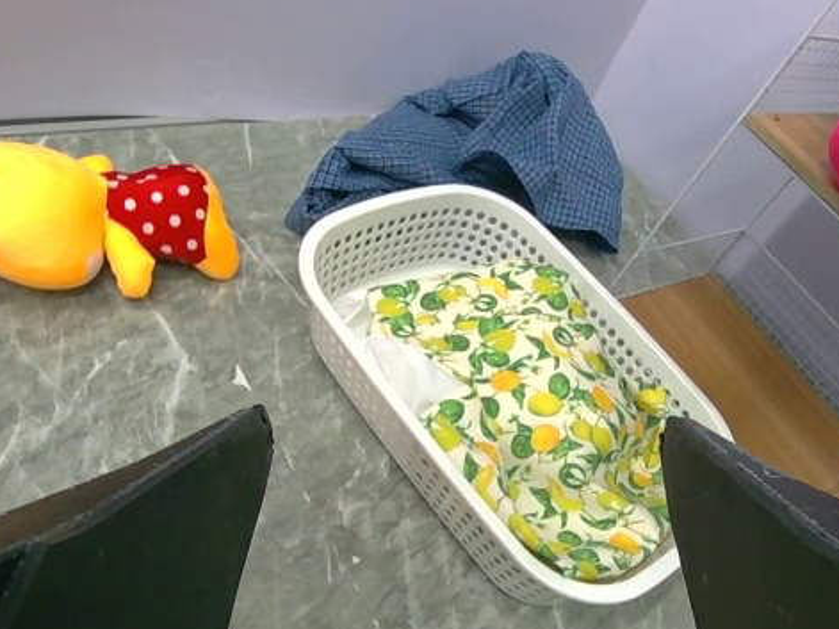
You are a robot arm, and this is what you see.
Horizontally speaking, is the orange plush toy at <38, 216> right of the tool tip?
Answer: No
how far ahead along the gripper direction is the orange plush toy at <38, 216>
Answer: 266 millimetres
